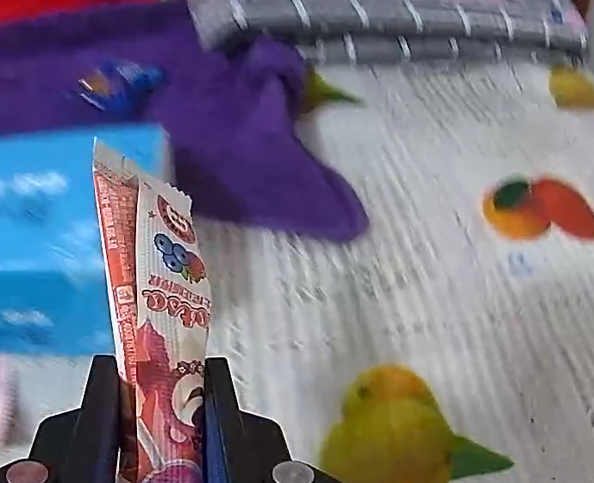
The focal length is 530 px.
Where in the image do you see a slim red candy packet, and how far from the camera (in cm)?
(159,410), 9.6 cm

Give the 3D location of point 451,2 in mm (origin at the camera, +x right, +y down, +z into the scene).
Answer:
(129, -180, 375)

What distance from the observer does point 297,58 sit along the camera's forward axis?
0.343m

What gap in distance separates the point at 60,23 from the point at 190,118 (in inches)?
6.57

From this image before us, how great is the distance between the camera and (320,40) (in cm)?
35.7

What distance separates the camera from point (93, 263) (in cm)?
17.5

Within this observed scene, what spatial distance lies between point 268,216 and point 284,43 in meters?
0.144

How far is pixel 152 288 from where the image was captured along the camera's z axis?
0.369 ft

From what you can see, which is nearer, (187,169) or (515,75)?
(187,169)

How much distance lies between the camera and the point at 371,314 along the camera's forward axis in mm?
235

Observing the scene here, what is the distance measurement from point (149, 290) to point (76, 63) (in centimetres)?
32.7

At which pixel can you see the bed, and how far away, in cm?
(538,272), 25.5 cm

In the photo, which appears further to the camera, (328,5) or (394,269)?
(328,5)

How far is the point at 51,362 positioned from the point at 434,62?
1.100ft

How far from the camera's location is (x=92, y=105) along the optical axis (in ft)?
1.069

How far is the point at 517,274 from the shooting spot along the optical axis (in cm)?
25.4

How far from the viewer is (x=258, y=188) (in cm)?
25.8

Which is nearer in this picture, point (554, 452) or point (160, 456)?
point (160, 456)

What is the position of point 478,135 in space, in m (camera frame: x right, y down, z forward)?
(0.121, -0.066, 0.331)
